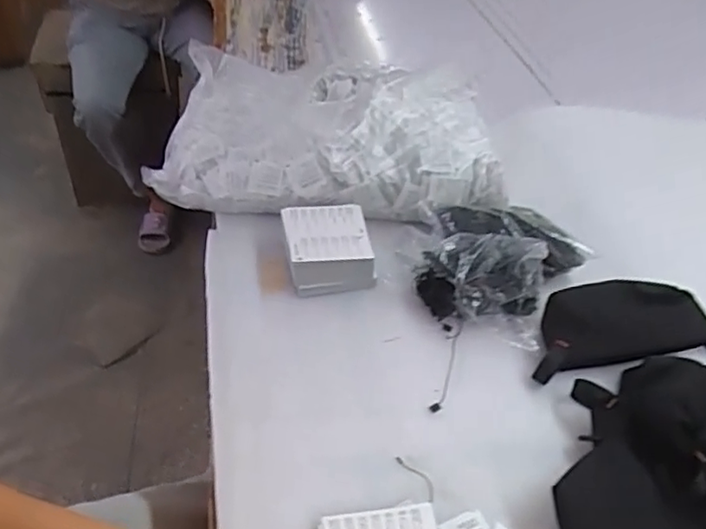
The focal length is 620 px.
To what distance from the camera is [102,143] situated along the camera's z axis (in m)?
1.628

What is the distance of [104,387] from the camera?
1545 mm

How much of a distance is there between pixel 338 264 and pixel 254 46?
697 millimetres

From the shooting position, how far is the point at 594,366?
2.110 feet

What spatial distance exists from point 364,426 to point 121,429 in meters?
1.112

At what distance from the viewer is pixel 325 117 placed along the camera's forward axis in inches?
31.20

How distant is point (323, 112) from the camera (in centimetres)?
79.8

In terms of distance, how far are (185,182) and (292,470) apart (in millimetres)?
371

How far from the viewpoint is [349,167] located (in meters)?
0.746

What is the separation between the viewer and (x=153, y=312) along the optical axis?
1674 mm

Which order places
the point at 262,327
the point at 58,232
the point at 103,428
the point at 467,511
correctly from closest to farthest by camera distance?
the point at 467,511
the point at 262,327
the point at 103,428
the point at 58,232

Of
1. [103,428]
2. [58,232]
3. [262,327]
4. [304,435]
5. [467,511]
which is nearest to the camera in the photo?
[467,511]

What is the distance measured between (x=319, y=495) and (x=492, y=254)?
296 mm

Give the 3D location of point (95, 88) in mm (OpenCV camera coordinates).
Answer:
(-666, -456, 1602)

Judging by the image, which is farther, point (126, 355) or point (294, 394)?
point (126, 355)

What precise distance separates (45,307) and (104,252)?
223mm

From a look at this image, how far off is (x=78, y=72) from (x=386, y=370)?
1370 millimetres

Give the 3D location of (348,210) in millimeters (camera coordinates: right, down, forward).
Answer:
(-6, -64, 734)

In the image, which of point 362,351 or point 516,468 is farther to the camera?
point 362,351

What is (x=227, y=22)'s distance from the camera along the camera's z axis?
1.198m

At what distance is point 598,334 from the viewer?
63.8cm

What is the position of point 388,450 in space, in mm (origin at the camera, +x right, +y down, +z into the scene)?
(31, 167, 553)

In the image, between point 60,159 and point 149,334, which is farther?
point 60,159
